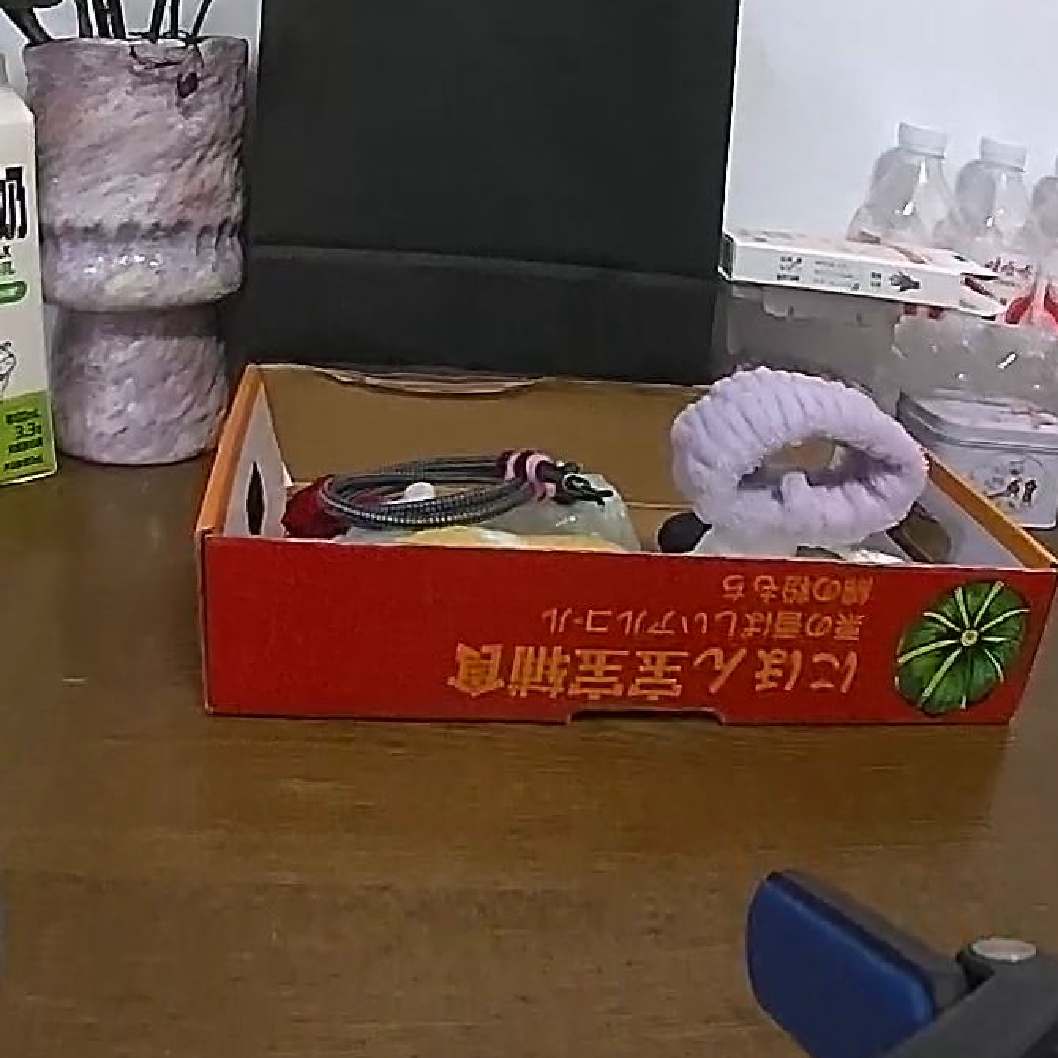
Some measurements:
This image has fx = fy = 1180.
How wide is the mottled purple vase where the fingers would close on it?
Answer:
Best guess: 10.8 centimetres.
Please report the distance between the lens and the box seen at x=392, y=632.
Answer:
About 40.8 centimetres from the camera.
